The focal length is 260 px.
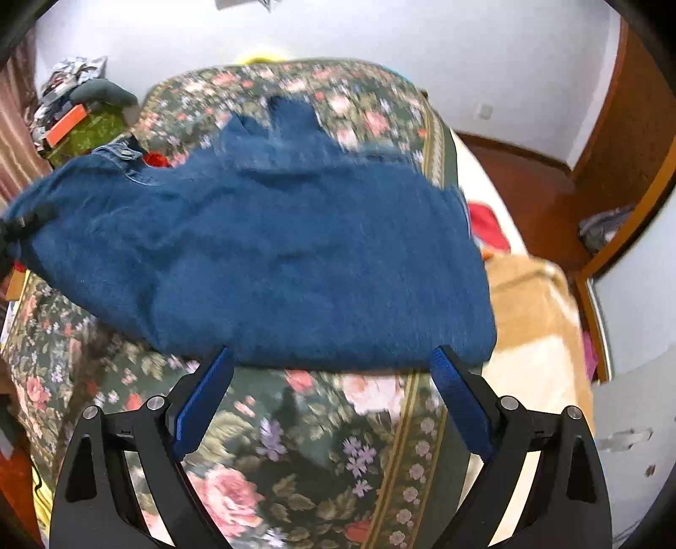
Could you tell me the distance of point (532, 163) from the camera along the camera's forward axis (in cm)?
122.0

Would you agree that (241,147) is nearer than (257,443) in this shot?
No

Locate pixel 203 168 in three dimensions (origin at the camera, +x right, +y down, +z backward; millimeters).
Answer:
(-142, -124, -248)

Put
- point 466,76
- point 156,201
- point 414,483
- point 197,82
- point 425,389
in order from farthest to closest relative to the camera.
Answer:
point 466,76
point 197,82
point 156,201
point 425,389
point 414,483

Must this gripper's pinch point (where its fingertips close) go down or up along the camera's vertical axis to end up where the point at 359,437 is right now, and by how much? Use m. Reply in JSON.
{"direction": "down", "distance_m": 0.075}

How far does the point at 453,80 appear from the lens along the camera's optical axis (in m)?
0.969

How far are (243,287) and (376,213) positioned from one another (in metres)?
0.125

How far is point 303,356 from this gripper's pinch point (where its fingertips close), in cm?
4.9

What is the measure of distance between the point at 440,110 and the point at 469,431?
159.5cm

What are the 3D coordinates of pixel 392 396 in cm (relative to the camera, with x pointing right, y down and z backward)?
(4.8, 8.9, -17.9)

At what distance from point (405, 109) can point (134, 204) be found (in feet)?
1.581

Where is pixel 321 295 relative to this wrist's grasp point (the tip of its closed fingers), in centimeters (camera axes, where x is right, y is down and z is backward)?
(-0.7, -2.5, -5.6)

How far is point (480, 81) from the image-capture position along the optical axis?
3.049 ft

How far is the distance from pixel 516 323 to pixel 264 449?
0.235 metres

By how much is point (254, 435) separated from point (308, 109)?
0.329 m

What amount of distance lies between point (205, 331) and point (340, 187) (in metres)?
0.169

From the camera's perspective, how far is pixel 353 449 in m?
0.152

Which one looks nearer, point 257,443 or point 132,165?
point 257,443

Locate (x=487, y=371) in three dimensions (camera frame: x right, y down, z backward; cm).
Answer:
(13.2, 7.7, -17.9)

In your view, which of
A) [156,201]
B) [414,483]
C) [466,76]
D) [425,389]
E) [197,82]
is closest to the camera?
[414,483]

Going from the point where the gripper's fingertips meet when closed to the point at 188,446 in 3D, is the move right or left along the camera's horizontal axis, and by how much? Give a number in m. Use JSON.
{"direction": "left", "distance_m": 0.045}

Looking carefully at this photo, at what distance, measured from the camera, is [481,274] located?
18.5cm

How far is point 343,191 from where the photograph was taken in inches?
8.87

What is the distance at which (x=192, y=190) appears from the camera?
232 mm

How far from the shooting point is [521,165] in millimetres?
1196

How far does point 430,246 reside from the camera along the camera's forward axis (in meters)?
0.201

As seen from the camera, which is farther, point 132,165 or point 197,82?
point 197,82
